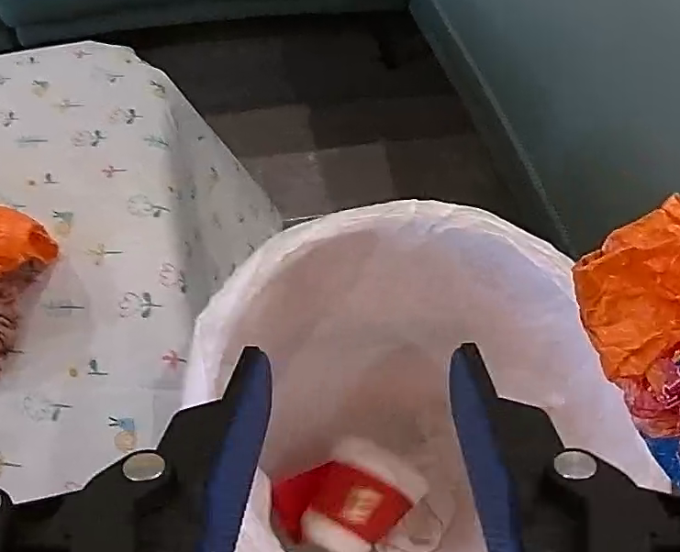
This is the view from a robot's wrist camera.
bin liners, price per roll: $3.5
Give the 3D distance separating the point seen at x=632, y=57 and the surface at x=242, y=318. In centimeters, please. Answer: 56.3 cm
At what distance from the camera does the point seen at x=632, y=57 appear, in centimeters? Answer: 56.4 cm
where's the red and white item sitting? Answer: inside the white-lined bin
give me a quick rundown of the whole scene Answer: The gripper's two jaws are open in the foreground, with a round container behind them. A surface with a patterned cover is on the left, and crumpled, brightly coloured items show at both sides. The floor behind is dark, with teal surfaces at the top and right.
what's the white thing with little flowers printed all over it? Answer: It's a cover, like a tablecloth, draped over a table.
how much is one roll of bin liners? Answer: A roll of bin liners is $3.5.
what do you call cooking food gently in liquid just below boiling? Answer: simmering
